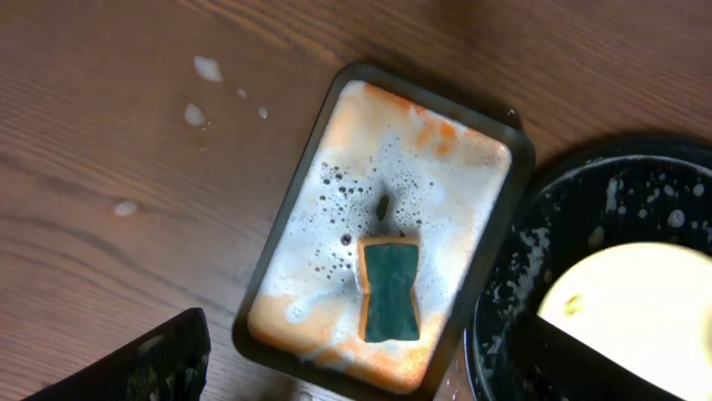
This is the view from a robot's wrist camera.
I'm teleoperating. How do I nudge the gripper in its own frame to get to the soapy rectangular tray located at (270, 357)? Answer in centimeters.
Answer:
8.1 cm to the left; 20.5 cm down; 16.6 cm forward
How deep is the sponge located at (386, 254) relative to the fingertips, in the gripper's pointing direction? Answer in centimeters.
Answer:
19.7 cm
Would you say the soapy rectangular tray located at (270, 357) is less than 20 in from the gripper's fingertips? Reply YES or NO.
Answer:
YES
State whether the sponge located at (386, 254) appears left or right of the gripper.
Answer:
right
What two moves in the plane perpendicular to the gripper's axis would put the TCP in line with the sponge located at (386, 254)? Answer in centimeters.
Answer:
2.6 cm to the right; 11.2 cm down
